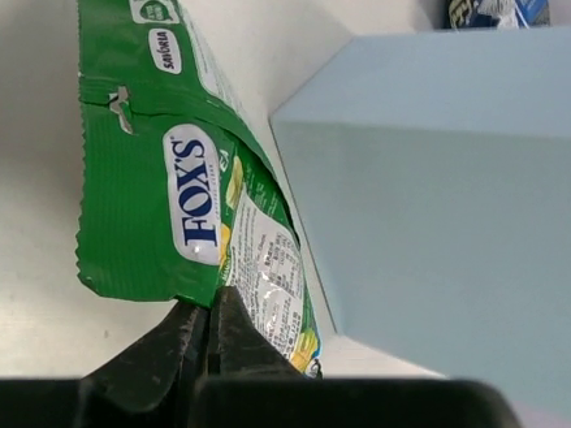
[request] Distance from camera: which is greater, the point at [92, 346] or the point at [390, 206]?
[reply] The point at [390, 206].
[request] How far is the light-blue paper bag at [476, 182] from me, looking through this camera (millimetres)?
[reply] 258 mm.
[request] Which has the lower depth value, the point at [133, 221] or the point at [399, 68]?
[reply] The point at [133, 221].
